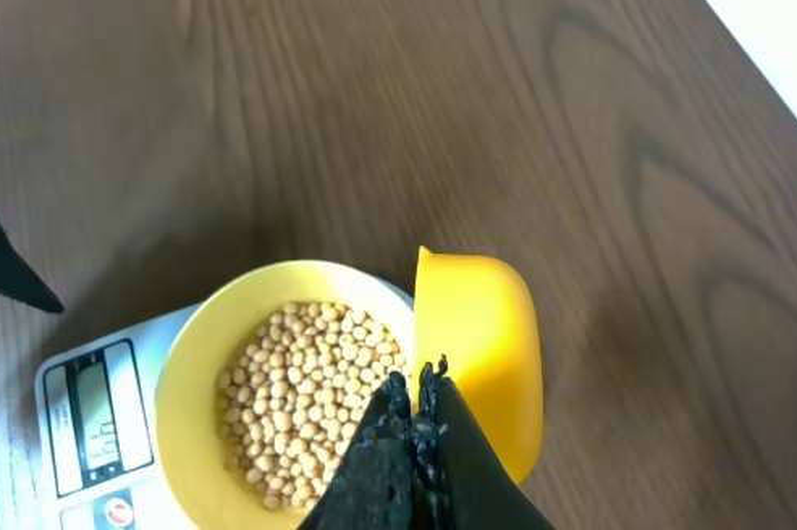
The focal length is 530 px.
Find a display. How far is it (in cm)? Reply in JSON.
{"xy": [92, 391], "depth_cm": 28.5}
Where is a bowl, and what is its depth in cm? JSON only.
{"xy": [219, 500], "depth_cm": 22.5}
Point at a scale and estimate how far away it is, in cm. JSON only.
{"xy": [104, 488], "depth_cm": 26.7}
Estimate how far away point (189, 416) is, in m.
0.233
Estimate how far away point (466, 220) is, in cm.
32.8
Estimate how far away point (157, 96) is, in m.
0.366
